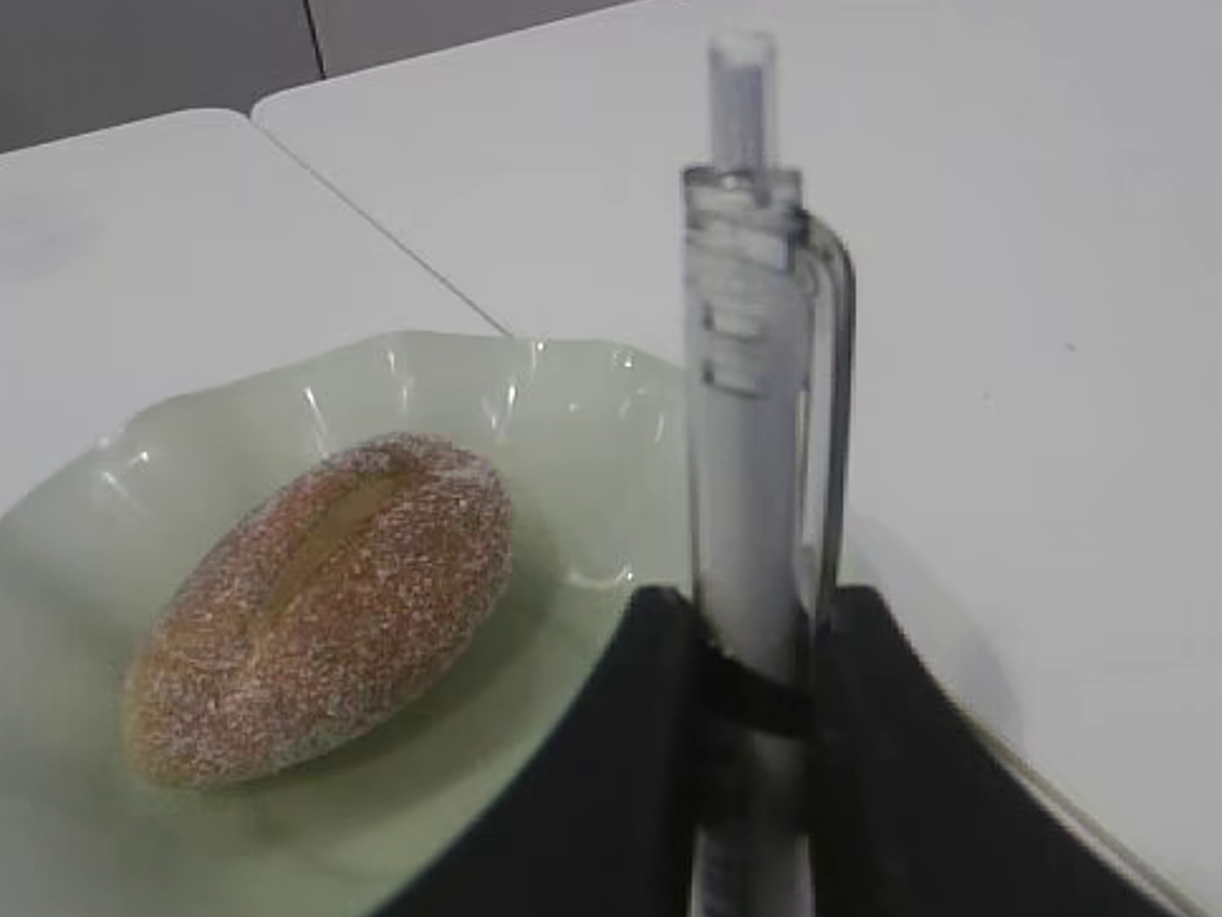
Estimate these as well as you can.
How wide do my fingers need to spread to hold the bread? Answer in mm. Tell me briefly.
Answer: 58 mm, roughly.
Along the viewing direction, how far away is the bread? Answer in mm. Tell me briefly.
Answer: It's roughly 288 mm from the lens.
